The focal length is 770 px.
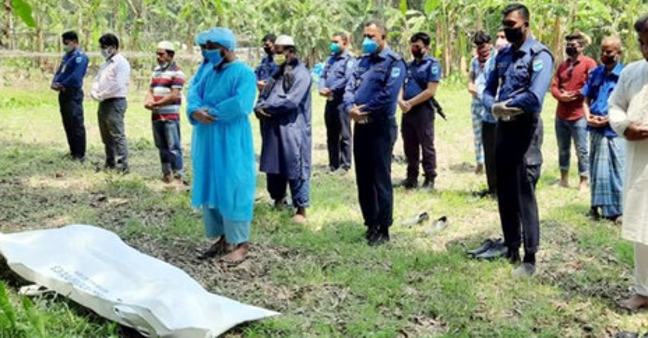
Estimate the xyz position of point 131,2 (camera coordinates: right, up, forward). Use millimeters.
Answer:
(-5951, 5176, 24069)

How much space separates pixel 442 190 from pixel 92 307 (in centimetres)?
478

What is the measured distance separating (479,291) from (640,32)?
1845 mm

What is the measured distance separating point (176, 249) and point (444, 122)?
27.2 feet

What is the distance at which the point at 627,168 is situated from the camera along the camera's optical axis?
4.45m

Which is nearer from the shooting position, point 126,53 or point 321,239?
point 321,239

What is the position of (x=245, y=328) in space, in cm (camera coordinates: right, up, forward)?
(-43, -88, 423)

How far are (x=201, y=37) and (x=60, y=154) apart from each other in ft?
19.0

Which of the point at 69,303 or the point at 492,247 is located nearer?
the point at 69,303

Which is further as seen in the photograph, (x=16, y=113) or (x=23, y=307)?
(x=16, y=113)

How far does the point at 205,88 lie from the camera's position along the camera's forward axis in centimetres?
558

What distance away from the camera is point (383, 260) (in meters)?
5.68

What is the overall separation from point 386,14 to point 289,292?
63.2 ft

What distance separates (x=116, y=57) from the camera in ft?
29.6

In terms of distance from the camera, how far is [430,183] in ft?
27.4

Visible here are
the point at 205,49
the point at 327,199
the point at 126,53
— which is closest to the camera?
the point at 205,49

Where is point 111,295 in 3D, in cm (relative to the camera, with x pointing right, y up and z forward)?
(-117, -70, 427)

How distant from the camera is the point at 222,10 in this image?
791 inches

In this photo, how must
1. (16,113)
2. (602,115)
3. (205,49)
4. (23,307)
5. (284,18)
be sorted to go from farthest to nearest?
(284,18), (16,113), (602,115), (205,49), (23,307)

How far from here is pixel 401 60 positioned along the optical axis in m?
5.95

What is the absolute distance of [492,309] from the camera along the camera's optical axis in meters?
4.57

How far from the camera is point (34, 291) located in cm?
449

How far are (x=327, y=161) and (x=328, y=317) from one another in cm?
588
